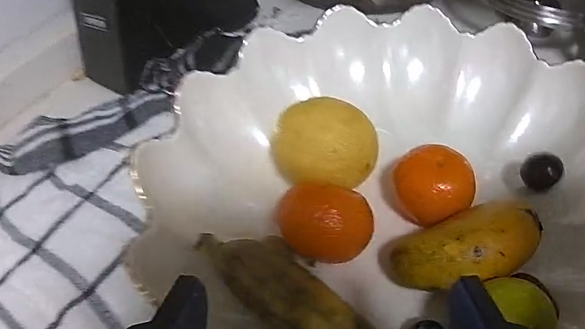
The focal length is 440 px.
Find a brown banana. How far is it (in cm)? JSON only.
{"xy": [297, 306], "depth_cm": 17.9}
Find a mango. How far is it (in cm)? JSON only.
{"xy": [466, 245], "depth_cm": 18.7}
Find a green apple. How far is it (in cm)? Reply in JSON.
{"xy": [527, 306], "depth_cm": 16.0}
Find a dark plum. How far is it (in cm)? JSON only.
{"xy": [541, 173], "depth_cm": 24.7}
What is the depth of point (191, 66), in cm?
32.5
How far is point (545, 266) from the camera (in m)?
0.222
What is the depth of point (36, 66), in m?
0.352
